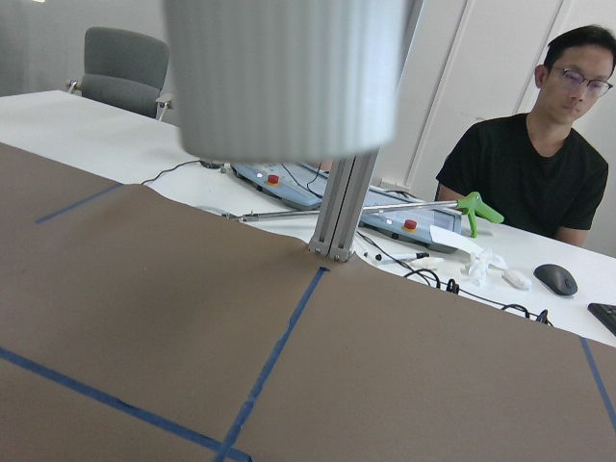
Operator: How far is the seated operator at [525, 172] away from the metal post at [342, 207], in inches?
Robot: 36.1 inches.
Operator: How far is pixel [465, 316] away from pixel [92, 397], in inches?
Robot: 19.5 inches.
Operator: How far is pixel [395, 294] away from pixel [354, 263], in inches?
Robot: 3.4 inches.
Operator: How far is pixel [310, 320] away from pixel [474, 94], in inches?
Robot: 83.1 inches.
